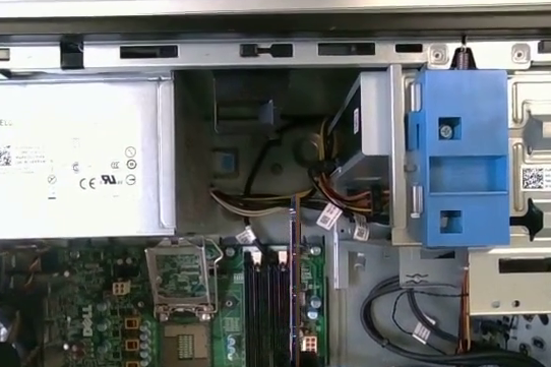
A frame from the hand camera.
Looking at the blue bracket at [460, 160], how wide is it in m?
Looks like 0.042 metres.

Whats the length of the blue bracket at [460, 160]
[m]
Around 0.081 metres long.

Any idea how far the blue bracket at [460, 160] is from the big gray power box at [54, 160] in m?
~0.196 metres

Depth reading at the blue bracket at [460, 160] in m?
Approximately 0.189 metres.

